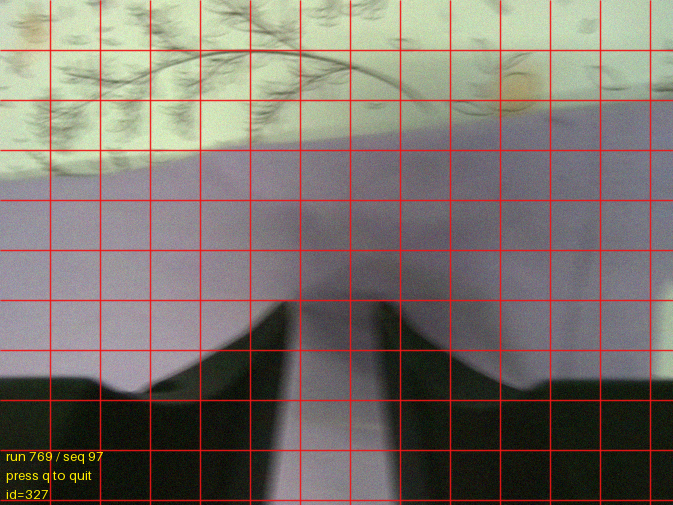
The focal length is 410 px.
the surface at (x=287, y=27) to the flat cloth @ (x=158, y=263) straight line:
4.2 inches
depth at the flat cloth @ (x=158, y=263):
6.9 inches
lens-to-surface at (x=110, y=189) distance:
6.7 inches
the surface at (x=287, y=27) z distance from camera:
5.2 inches
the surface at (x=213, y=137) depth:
5.9 inches
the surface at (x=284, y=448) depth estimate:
7.4 inches
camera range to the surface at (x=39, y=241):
7.4 inches
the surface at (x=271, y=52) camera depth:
5.4 inches
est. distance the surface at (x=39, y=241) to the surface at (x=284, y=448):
5.8 inches
